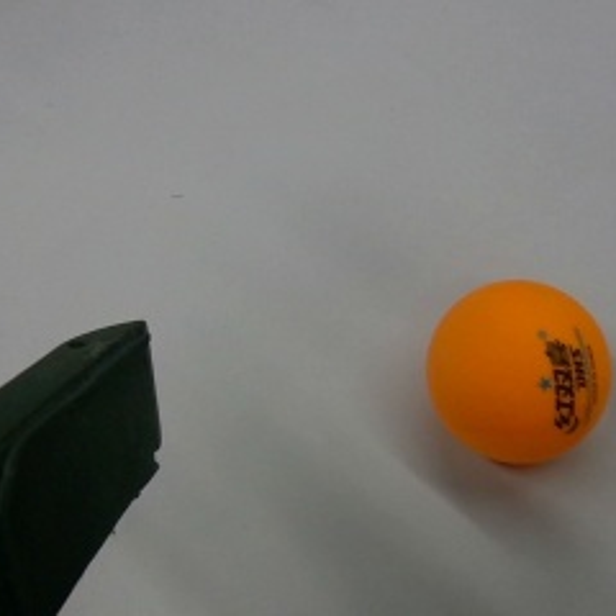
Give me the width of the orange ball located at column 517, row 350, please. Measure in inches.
1.4 inches.
